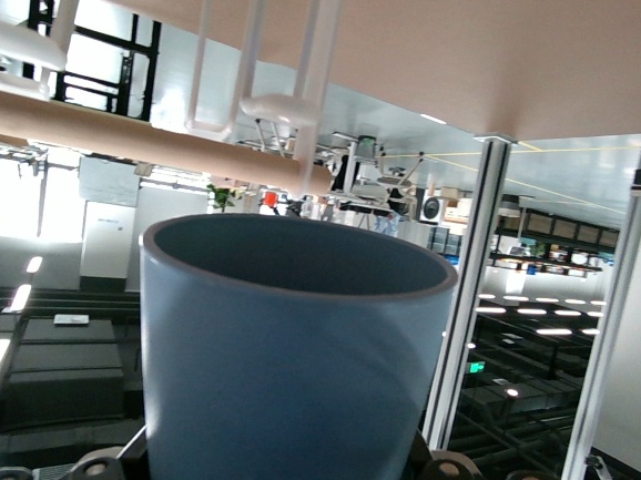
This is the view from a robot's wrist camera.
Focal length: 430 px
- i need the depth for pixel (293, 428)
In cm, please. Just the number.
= 8.1
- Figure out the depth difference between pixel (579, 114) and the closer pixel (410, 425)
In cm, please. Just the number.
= 47.8
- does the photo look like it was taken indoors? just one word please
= yes
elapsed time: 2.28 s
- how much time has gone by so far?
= 2.28 s have gone by so far.
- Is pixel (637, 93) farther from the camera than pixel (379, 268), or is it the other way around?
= pixel (637, 93)
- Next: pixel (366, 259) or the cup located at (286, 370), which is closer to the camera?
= cup located at (286, 370)
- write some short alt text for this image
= a blue cup up close in an upside-down view of an indoor workspace.
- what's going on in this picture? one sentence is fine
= a blue cup fills the middle of an upside-down view of a large indoor space with glass panels, a pale floor and rows of ceiling lights.
